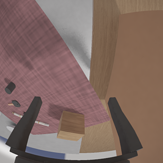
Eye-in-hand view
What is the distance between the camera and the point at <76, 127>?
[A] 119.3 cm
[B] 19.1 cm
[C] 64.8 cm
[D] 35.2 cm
B
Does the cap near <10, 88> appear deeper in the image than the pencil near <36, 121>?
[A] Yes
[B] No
B
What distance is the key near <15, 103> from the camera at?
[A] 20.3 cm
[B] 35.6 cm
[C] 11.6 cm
A
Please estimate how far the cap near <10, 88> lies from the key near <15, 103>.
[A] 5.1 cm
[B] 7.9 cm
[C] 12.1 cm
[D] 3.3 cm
B
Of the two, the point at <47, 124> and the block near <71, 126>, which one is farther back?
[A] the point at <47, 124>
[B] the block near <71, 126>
A
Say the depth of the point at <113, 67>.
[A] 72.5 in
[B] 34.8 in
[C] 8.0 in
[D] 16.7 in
B
